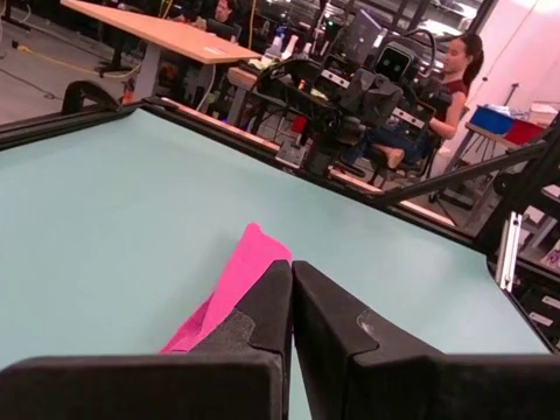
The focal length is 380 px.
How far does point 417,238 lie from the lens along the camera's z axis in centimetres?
73.0

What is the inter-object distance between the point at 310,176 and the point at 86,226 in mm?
473

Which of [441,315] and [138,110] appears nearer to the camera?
[441,315]

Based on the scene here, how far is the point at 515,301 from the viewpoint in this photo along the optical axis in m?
0.63

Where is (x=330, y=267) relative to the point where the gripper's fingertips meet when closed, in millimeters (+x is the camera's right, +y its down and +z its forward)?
(61, 54, 380)

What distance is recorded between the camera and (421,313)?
48.1 cm

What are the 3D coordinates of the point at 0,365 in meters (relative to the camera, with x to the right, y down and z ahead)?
(-0.166, 0.092, 0.210)

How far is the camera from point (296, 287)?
0.09 meters

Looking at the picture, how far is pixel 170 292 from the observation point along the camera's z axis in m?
0.33

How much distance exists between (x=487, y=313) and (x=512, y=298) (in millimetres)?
122

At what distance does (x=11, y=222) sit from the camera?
1.047 feet

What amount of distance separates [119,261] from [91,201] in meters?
0.11

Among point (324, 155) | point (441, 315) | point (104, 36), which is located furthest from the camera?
point (104, 36)

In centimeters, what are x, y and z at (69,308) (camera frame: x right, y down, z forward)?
(-15.5, 7.3, 26.7)

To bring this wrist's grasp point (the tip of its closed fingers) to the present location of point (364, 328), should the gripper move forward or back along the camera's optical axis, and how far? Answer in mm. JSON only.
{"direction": "back", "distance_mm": 42}

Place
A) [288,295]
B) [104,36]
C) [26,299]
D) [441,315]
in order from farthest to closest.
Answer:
[104,36]
[441,315]
[26,299]
[288,295]

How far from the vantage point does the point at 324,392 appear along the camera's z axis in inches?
2.86

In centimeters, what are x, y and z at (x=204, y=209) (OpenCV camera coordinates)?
(-10.0, -0.1, 49.1)

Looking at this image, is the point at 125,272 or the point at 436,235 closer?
the point at 125,272

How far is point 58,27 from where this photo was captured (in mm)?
4167

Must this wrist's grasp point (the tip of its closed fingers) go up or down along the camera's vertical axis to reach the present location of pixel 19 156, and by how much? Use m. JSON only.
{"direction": "up", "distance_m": 0.082}

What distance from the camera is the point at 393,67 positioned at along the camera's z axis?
1.944 feet

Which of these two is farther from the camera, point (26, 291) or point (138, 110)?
point (138, 110)

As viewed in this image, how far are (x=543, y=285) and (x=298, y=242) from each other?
0.56 meters

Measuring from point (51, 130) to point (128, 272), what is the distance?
290 millimetres

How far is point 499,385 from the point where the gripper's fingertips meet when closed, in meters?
0.07

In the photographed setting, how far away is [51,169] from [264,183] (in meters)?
0.34
